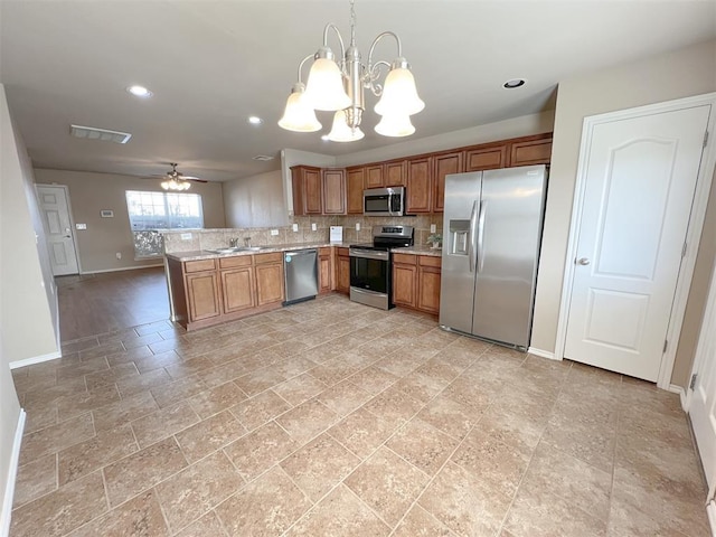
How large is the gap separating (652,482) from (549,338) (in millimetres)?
1383

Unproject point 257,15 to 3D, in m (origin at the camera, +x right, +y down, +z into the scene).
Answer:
(-0.57, -1.44, 1.65)

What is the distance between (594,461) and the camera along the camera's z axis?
162 centimetres

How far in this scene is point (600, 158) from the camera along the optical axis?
234 cm

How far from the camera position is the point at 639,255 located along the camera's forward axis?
227 centimetres

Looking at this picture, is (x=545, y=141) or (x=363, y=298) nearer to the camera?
(x=545, y=141)

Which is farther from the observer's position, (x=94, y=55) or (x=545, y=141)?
(x=545, y=141)

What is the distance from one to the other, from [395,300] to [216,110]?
10.3 ft

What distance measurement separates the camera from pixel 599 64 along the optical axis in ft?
7.19

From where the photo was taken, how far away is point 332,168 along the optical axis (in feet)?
16.6

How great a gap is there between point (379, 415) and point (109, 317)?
4.13 metres

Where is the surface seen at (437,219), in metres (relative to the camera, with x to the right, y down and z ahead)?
(1.16, -0.71, 4.22)

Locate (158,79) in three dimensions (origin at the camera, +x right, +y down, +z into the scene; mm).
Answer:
(-1635, -1543, 2377)

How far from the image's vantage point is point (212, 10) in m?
1.60

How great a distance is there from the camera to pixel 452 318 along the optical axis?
336 cm

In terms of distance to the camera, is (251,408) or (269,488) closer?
(269,488)

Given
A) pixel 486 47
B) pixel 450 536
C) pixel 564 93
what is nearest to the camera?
pixel 450 536

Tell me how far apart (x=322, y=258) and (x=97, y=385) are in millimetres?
3087

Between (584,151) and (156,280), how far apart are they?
7.56m

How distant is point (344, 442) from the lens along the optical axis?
5.79 feet

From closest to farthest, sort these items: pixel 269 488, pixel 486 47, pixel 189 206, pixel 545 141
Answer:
pixel 269 488 → pixel 486 47 → pixel 545 141 → pixel 189 206

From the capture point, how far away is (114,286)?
5.75 meters

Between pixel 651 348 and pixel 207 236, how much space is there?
4.97 m
